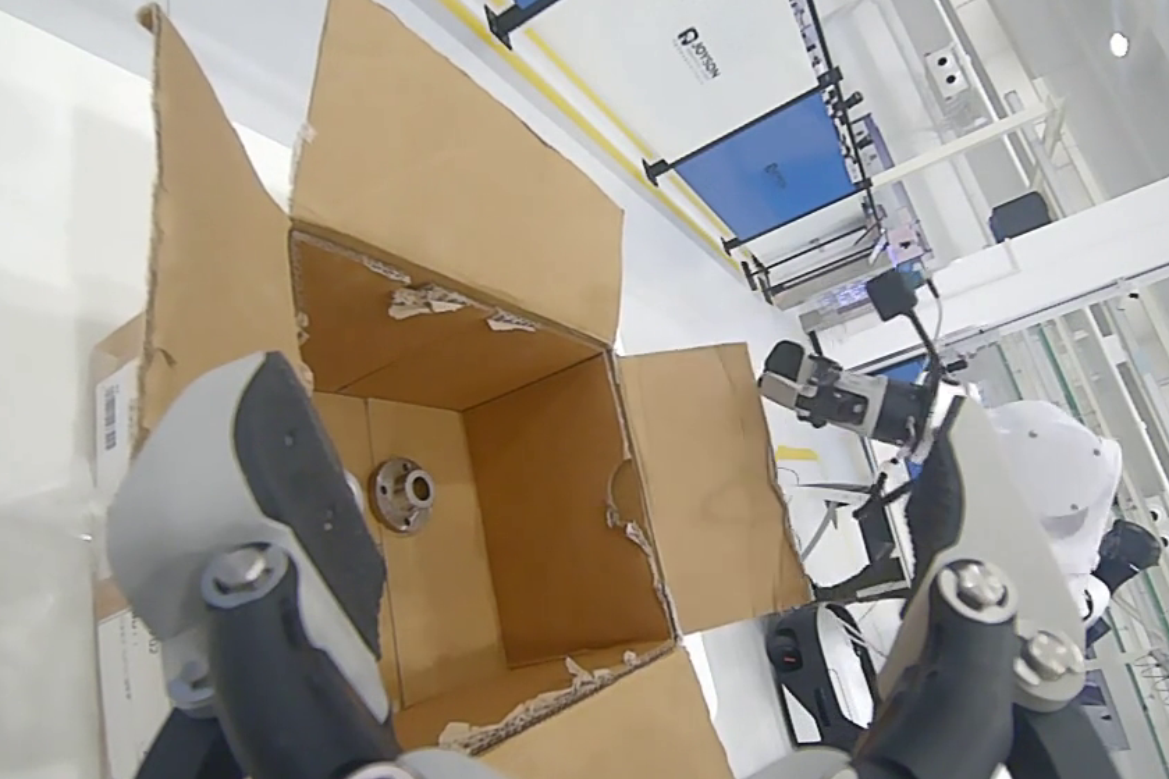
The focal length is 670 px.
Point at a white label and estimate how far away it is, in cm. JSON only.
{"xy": [113, 401], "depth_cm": 34.1}
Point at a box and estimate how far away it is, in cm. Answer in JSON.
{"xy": [440, 273], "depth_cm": 37.0}
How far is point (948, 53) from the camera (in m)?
6.38
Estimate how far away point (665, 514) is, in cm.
53.0
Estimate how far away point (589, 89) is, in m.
2.99
